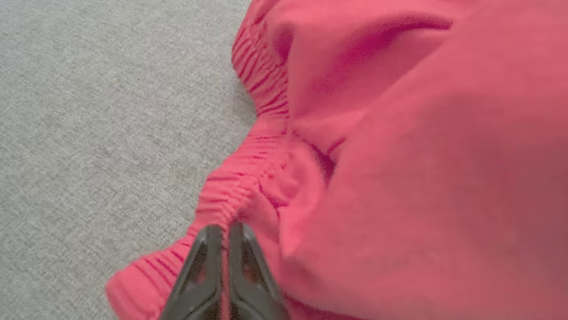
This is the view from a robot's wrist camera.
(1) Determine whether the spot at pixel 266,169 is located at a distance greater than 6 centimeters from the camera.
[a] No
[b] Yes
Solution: b
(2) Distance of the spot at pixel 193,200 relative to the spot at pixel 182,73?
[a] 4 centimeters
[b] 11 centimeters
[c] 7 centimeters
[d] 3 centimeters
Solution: c
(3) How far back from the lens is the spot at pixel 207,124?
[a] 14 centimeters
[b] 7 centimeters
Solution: a
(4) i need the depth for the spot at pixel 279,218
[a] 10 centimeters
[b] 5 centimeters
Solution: a
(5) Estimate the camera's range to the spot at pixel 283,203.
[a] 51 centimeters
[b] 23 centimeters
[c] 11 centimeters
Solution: c
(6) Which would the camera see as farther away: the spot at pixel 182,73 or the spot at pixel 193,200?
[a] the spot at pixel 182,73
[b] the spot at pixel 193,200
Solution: a
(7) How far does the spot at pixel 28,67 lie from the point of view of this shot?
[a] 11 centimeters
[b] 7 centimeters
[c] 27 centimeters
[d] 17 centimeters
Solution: d
